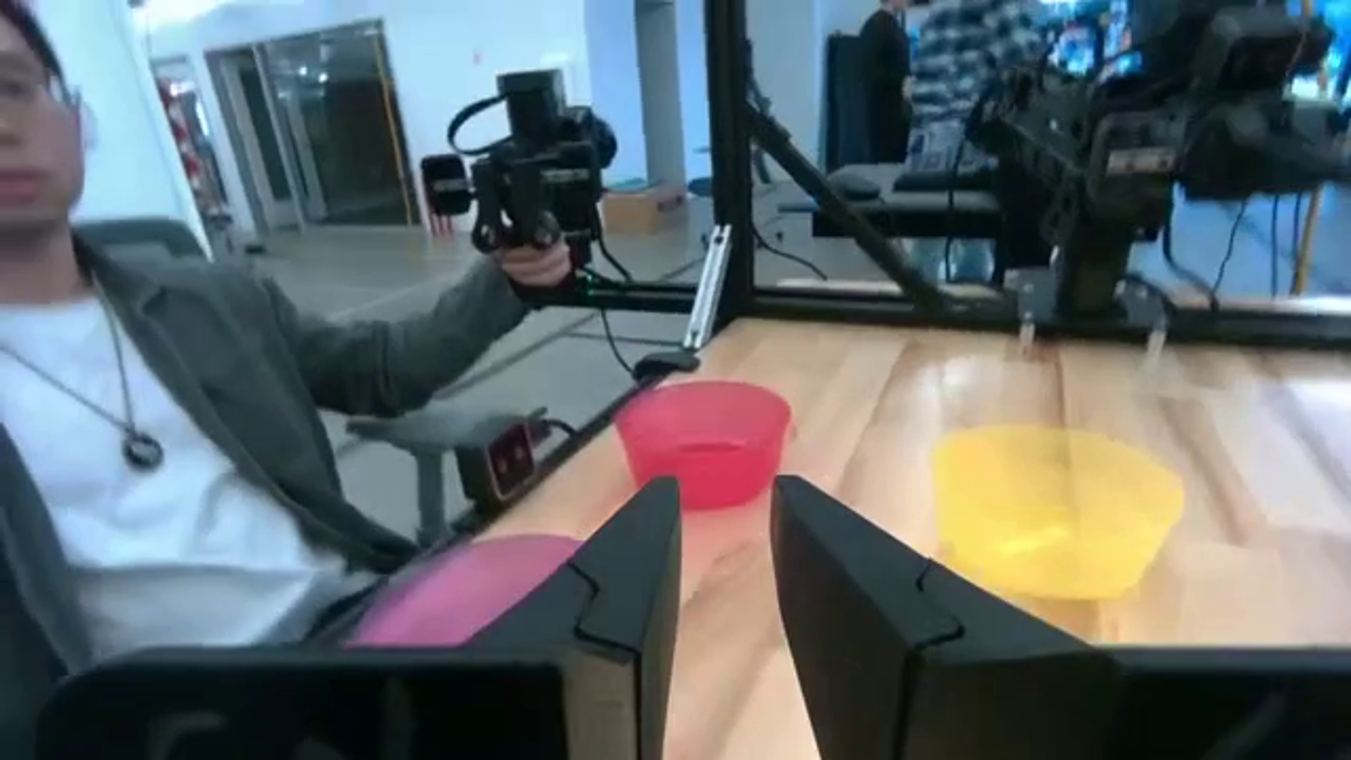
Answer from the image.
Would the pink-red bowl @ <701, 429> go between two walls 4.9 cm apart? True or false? False.
